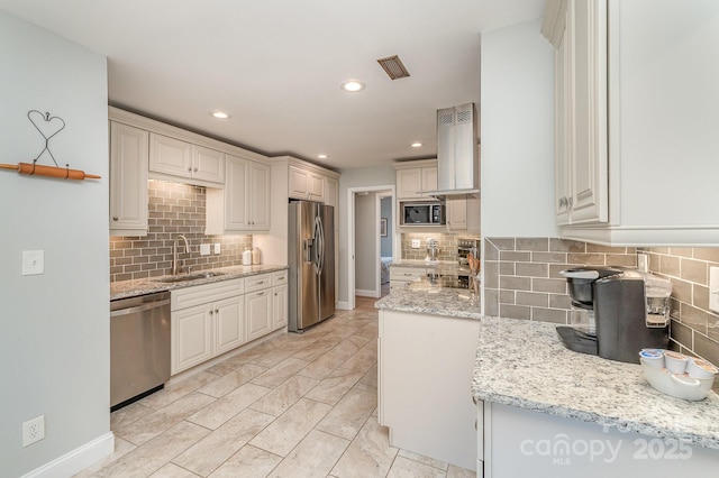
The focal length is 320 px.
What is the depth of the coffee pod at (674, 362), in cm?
92.8
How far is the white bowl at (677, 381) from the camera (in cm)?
89.1
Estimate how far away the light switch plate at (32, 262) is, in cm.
164.5
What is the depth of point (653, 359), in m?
0.980
